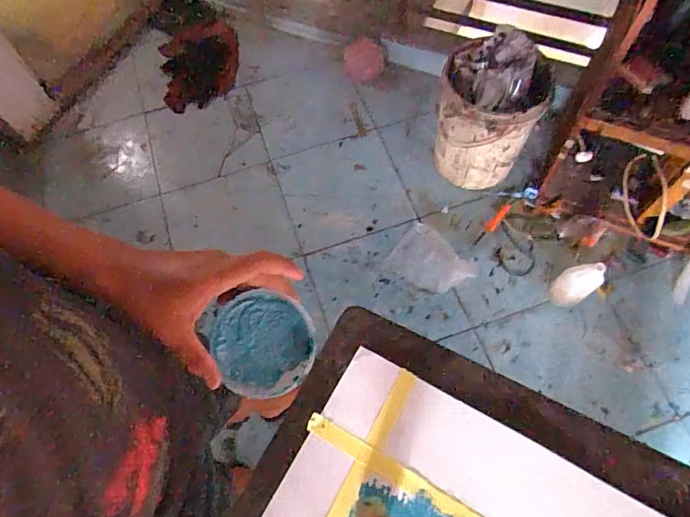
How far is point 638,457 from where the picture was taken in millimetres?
480

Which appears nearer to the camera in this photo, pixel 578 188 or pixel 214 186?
pixel 578 188

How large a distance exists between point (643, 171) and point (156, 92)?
5.525 feet

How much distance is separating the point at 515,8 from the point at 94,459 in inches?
66.79

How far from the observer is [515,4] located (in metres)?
1.456

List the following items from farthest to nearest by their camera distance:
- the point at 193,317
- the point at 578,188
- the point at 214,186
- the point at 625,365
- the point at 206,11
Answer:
the point at 206,11
the point at 214,186
the point at 578,188
the point at 625,365
the point at 193,317

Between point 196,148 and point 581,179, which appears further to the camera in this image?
point 196,148

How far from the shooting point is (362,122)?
161.4 centimetres

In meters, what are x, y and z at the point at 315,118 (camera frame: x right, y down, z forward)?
(-0.116, -0.541, 1.744)

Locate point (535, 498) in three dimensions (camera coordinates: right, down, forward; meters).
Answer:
(0.198, 0.249, 0.469)

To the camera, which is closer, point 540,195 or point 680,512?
point 680,512

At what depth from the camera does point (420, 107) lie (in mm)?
1484

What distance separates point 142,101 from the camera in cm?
172.4

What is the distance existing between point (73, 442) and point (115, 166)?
164.7cm

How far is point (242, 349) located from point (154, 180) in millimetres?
1487

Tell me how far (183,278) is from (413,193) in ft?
3.976

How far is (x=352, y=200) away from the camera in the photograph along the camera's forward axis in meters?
1.518

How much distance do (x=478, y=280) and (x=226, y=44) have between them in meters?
1.491

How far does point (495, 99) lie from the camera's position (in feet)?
3.741

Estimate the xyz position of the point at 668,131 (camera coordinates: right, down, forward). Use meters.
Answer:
(0.790, -0.312, 1.103)

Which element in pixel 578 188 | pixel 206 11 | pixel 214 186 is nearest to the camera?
pixel 578 188

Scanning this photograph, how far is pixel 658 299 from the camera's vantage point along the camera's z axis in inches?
51.26

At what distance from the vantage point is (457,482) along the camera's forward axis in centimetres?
48.0
